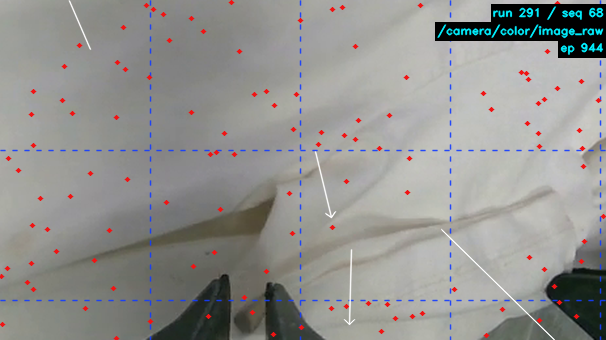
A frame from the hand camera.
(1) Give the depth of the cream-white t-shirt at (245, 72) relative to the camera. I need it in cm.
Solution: 15.8
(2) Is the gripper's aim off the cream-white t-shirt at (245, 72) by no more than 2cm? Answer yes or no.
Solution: no
